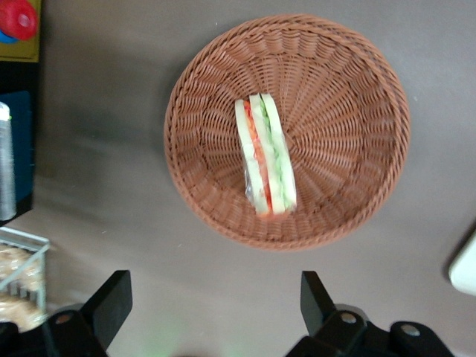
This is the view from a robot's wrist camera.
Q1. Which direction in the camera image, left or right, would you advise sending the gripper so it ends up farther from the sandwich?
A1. left

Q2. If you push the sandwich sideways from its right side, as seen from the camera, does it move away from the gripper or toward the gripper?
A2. toward the gripper

